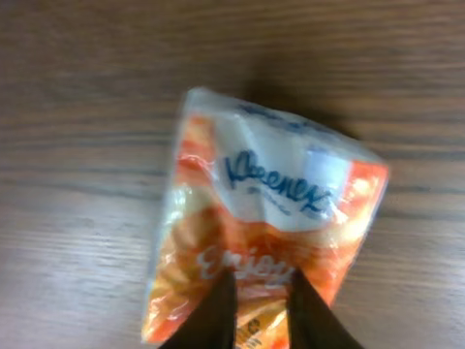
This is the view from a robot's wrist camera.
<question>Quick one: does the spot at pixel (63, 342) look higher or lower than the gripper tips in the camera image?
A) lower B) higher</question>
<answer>A</answer>
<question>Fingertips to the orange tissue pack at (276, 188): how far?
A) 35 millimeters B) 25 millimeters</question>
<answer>A</answer>
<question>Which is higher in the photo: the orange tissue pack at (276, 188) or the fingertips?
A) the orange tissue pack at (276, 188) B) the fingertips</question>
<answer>A</answer>
